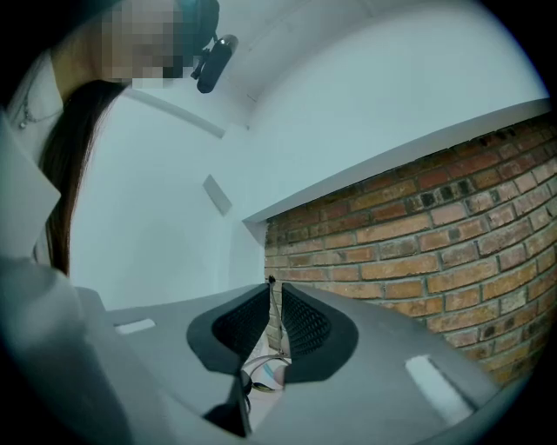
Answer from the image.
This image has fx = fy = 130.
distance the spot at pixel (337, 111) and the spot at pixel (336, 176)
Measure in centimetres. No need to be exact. 29
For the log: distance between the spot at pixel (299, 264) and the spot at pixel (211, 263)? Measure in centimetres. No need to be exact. 45
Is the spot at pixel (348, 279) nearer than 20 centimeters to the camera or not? no
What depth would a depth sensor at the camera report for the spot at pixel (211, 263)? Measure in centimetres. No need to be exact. 62
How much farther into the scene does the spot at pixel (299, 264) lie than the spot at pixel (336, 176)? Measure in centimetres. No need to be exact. 17
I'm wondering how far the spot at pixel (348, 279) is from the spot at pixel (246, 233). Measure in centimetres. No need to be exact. 53
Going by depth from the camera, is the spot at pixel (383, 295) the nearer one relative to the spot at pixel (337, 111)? yes
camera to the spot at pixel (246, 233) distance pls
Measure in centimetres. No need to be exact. 70
